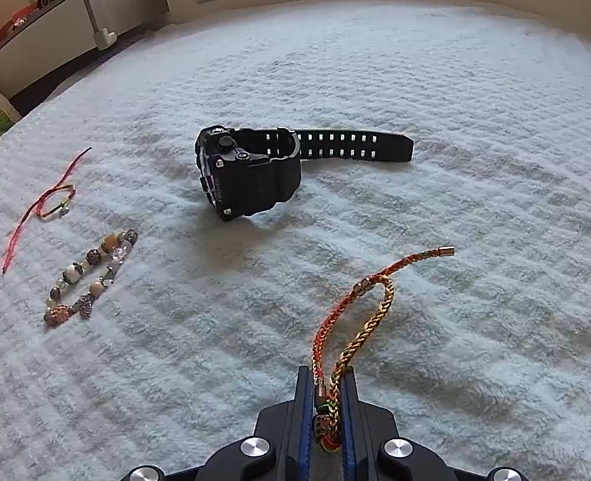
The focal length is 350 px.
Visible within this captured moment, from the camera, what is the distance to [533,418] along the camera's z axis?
0.10 m

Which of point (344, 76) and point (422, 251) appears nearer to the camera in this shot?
point (422, 251)

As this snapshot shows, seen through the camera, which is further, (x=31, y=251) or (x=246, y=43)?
(x=246, y=43)

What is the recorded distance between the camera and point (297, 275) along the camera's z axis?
16.3 centimetres

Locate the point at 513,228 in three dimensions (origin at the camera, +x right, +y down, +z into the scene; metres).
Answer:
(0.119, -0.011, 0.167)

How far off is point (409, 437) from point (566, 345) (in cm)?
8.4

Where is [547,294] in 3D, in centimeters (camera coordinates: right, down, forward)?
(12.0, 2.1, 13.5)

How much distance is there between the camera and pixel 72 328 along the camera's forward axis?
167mm

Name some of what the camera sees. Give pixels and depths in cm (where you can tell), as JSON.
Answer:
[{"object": "watch", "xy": [253, 172], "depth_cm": 18.0}, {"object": "bedspread", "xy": [521, 309], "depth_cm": 13.2}, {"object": "orange-gold braided bracelet", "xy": [367, 303]}]

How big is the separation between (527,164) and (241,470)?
251 mm

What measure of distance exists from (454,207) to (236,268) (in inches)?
4.85

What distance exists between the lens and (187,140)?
28.5 centimetres

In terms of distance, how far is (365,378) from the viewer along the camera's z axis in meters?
0.12

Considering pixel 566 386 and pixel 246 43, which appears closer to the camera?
pixel 566 386

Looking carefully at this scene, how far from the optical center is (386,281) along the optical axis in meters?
0.14

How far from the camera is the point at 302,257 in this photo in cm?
17.0

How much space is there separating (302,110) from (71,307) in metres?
0.24

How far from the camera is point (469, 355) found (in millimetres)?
122
